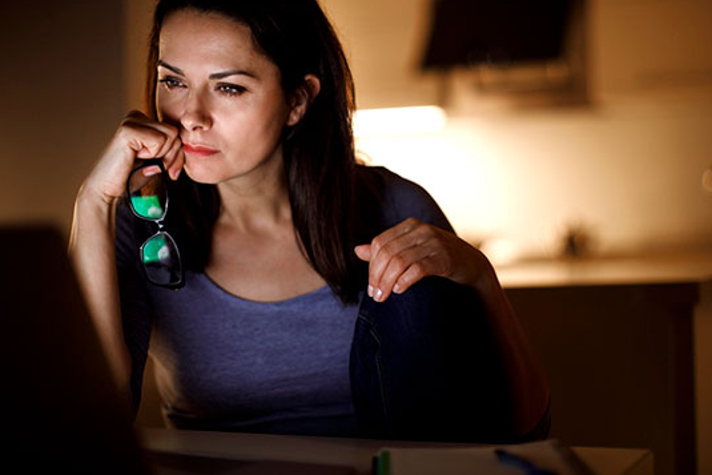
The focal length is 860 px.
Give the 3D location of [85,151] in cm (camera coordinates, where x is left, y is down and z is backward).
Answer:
(117, -37, -372)

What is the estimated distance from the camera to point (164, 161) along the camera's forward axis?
51.2 inches

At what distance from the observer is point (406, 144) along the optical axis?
12.2 feet

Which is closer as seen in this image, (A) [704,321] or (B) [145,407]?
(A) [704,321]

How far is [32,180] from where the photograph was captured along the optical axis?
3674 millimetres

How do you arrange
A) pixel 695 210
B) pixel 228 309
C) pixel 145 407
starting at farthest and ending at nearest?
pixel 695 210, pixel 145 407, pixel 228 309

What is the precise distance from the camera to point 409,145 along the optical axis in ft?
12.1

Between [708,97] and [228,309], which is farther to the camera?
[708,97]

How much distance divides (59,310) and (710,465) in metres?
2.05

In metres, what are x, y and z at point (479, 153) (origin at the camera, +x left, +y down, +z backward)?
(-0.52, -0.35, -3.57)

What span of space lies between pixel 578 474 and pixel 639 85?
2.82 metres

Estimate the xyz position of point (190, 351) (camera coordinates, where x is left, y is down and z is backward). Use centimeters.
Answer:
(26, 18, -134)

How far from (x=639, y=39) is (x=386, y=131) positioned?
1.07m

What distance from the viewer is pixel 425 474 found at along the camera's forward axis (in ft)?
2.12

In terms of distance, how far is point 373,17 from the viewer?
353 cm

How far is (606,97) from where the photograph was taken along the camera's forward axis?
3.23m

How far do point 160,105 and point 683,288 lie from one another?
122 centimetres

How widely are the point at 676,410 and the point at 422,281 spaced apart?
3.47 ft

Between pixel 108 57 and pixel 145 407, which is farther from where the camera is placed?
pixel 108 57

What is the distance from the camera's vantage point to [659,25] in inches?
124

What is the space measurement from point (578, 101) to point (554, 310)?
1.43 m

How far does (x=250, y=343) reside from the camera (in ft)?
4.40

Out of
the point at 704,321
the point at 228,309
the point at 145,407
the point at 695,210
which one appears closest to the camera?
the point at 228,309
